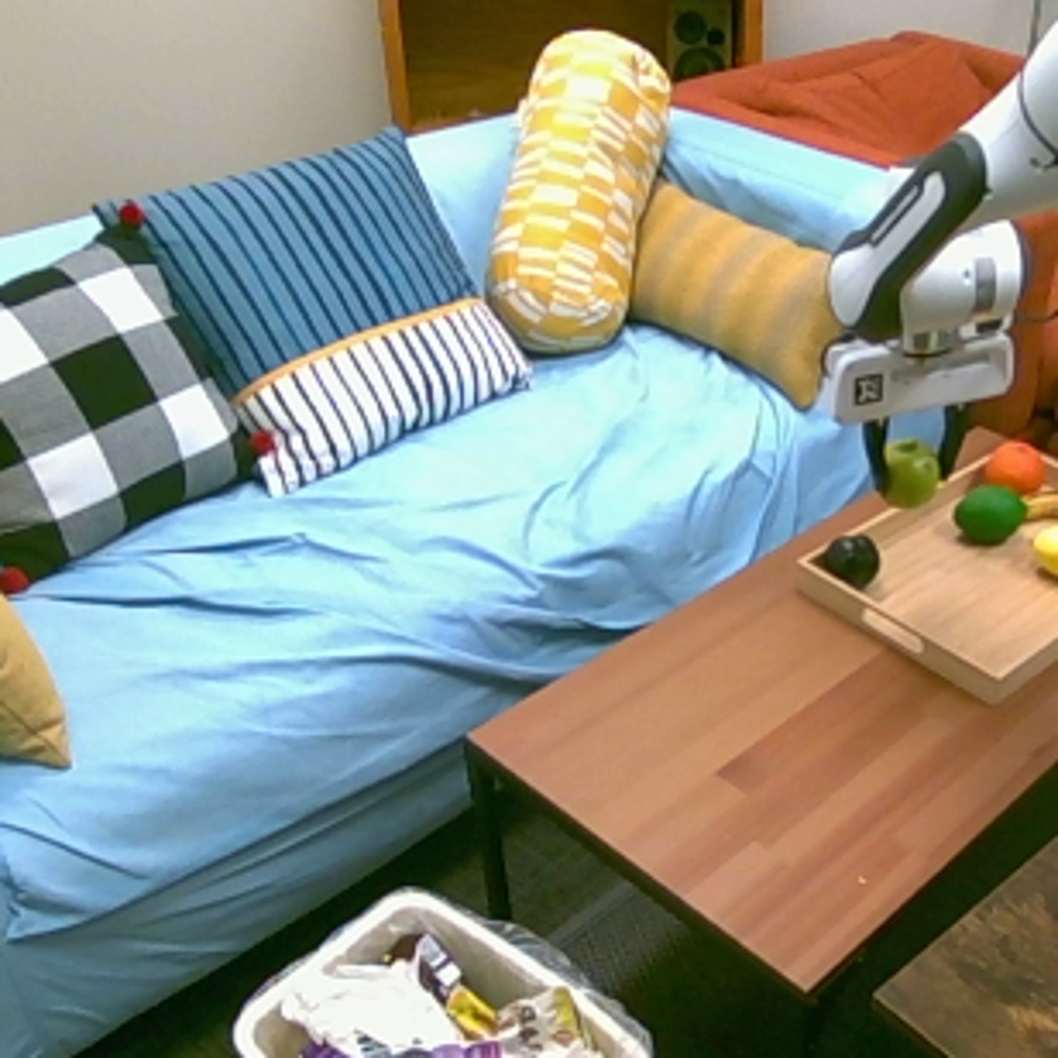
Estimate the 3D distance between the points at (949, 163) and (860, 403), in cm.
35.4
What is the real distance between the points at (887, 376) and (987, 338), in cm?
10.6
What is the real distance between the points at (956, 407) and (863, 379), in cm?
11.9
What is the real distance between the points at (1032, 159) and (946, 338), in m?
0.334
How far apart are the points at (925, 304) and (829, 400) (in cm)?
19.4
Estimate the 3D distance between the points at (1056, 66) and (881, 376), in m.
0.448
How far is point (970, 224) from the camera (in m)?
1.056
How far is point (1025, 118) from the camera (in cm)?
98.4
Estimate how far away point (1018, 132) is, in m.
0.994
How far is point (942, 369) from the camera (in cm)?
137.0
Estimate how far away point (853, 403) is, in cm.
135.4
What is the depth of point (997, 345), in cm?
136.8
